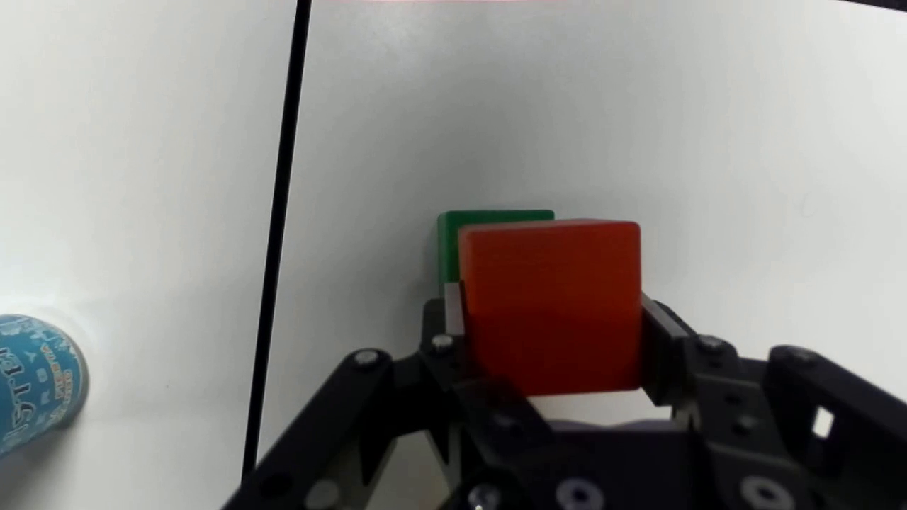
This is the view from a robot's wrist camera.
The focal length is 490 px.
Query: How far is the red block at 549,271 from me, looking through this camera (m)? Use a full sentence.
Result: From the viewpoint of this photo, the red block at 549,271 is 0.143 m away.
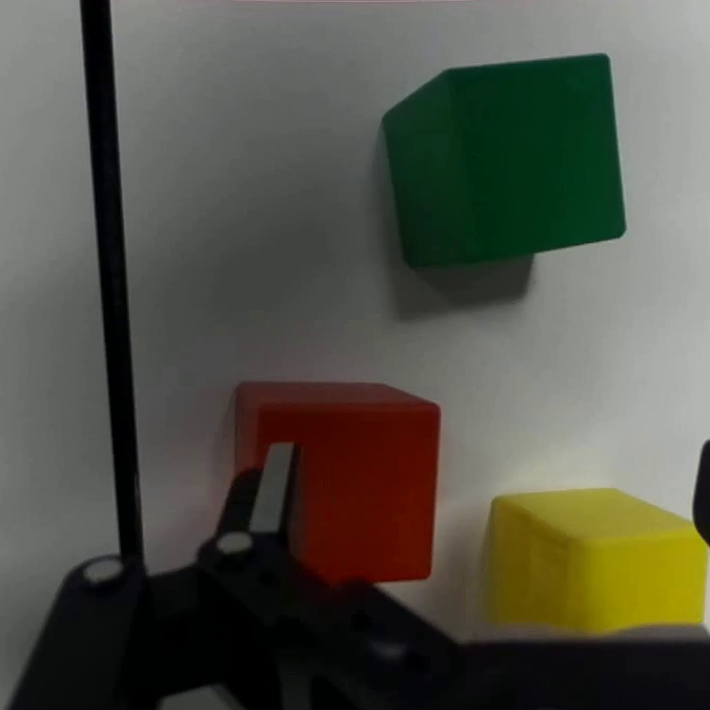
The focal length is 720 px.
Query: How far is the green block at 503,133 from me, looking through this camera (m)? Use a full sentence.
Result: From the viewpoint of this photo, the green block at 503,133 is 0.186 m away.
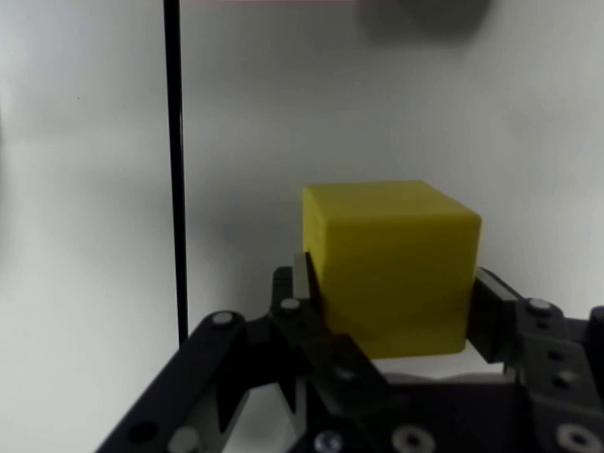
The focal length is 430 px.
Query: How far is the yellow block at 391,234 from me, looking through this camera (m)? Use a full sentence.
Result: From the viewpoint of this photo, the yellow block at 391,234 is 0.135 m away.
